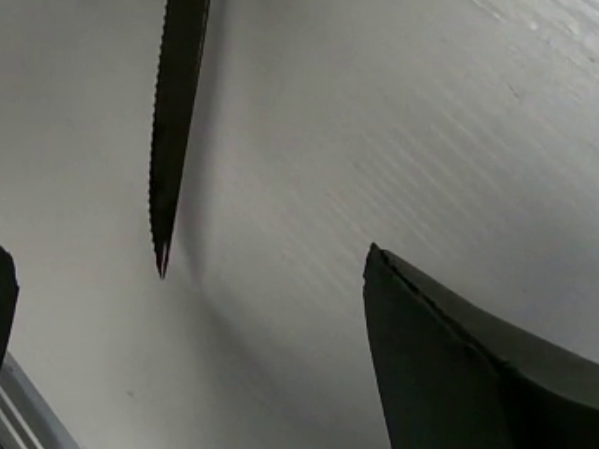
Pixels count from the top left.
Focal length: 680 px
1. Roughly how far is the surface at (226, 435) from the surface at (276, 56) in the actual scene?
125 millimeters.
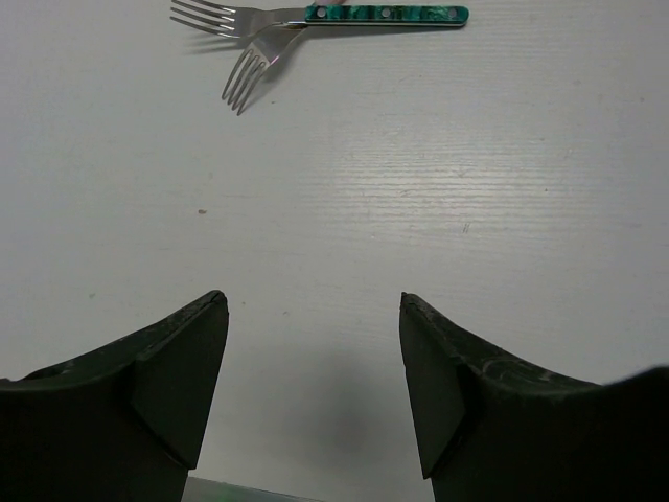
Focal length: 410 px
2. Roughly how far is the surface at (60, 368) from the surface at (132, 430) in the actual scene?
19 millimeters.
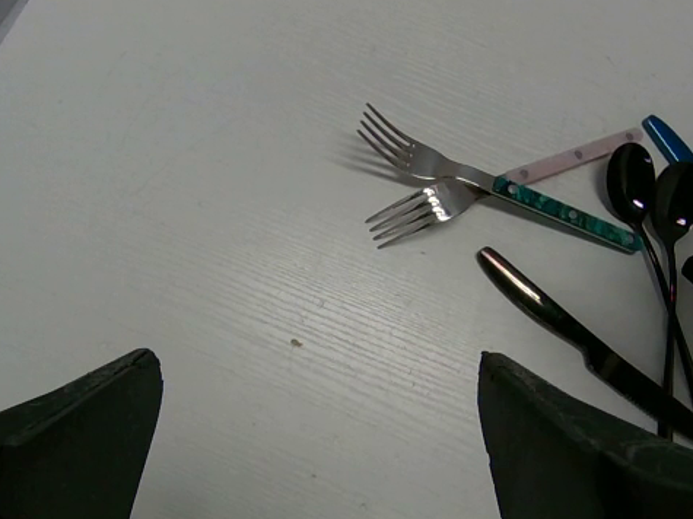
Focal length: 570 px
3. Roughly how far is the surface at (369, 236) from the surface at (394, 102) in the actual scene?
99 millimeters.
